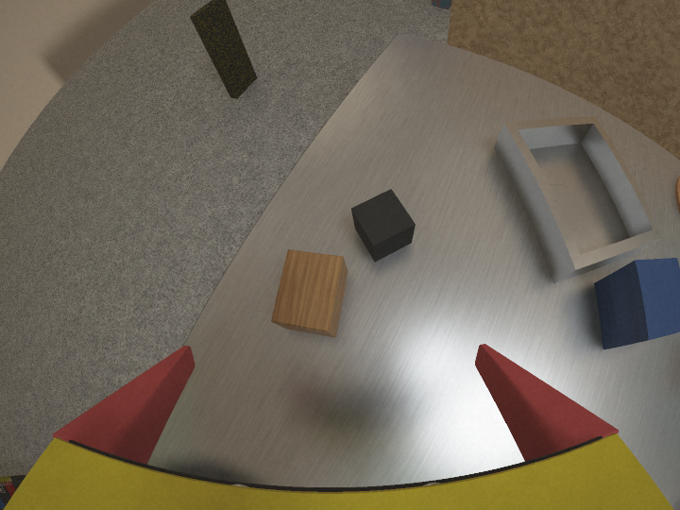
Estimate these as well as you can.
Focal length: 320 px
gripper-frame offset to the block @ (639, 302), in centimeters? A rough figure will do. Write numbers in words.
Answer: Right: seventeen centimetres; up: one centimetre; forward: one centimetre
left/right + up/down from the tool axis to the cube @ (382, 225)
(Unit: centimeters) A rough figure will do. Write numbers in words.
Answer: Right: three centimetres; up: three centimetres
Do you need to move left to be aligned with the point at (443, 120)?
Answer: Nope
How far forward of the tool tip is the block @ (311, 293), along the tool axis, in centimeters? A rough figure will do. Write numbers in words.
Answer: Six centimetres
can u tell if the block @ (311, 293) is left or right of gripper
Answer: Left
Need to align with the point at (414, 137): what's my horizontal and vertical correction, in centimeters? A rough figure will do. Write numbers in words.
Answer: Right: six centimetres; up: eight centimetres
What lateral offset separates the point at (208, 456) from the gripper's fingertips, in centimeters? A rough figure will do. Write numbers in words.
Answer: Left: eight centimetres
